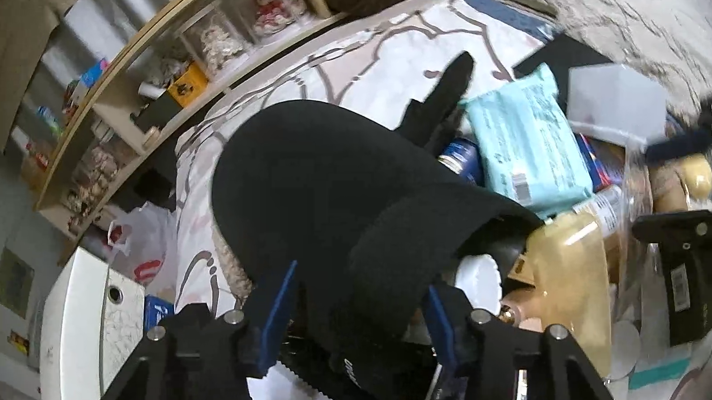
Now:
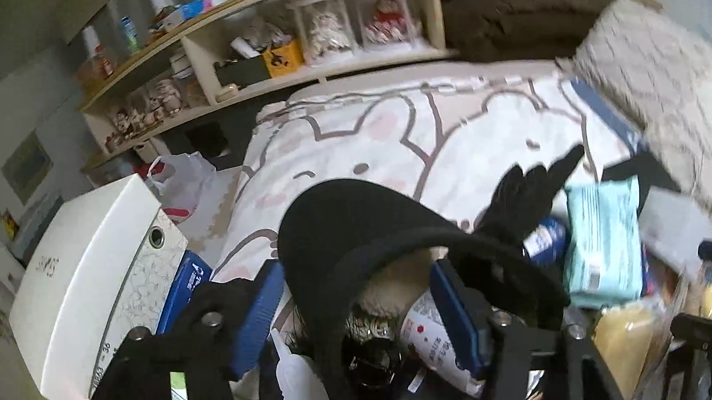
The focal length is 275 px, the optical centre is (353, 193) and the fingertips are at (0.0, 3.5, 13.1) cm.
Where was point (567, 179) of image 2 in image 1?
[462, 94]
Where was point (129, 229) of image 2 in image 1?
[87, 297]
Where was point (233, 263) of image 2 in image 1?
[185, 292]
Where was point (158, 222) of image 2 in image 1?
[112, 281]
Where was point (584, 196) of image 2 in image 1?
[483, 105]
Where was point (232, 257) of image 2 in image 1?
[183, 287]
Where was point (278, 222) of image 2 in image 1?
[209, 241]
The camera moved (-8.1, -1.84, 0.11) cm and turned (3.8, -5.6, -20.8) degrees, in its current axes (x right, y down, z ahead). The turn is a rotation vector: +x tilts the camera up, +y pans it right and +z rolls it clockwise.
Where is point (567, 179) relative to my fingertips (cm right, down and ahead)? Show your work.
Same point in image 1: (462, 94)
Lens distortion: too large to triangulate
Estimated depth ~ 22.1 cm
Right of the camera ~ 22.1 cm
Down from the camera ~ -1.4 cm
From the fingertips = (right, down, depth) - fingertips = (22.1, -1.4, 22.1) - (0.0, 3.5, 13.1) = (22.1, -4.9, 9.0) cm
If I closed now, would that point be between the fingertips? no
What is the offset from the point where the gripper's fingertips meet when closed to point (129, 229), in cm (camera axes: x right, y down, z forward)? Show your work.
Same point in image 1: (87, 297)
Lens distortion: too large to triangulate
Estimated depth ~ 21.2 cm
Right of the camera ~ -23.2 cm
Down from the camera ~ 3.8 cm
From the fingertips = (right, down, depth) - fingertips = (-23.2, 3.8, 21.2) - (0.0, 3.5, 13.1) = (-23.2, 0.3, 8.1) cm
If I closed now, would that point be between the fingertips? no
